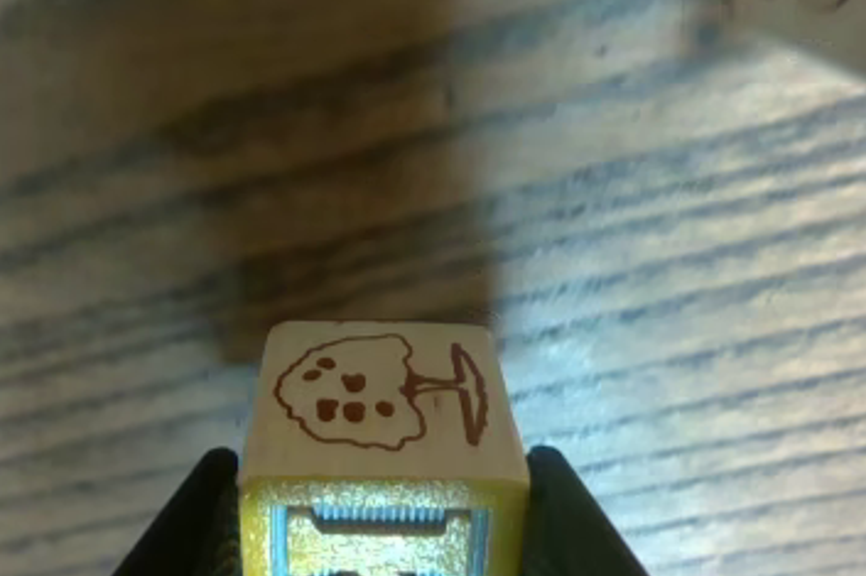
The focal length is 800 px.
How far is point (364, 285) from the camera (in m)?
0.105
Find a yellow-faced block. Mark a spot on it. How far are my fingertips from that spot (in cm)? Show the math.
Where the fingertips would meet: at (360, 494), depth ≈ 9.5 cm
Yellow-faced block: at (383, 471), depth ≈ 8.0 cm
Forward = object depth − fingertip depth = 8.0 − 9.5 = -1.5 cm
Right of the fingertips ≈ 0.3 cm
Down from the fingertips ≈ -0.8 cm
Straight-line distance = √(forward² + right² + down²) = √((-1.5)² + 0.3² + (-0.8)²) = 1.7 cm
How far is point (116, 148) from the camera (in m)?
0.097
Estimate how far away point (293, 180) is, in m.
0.099
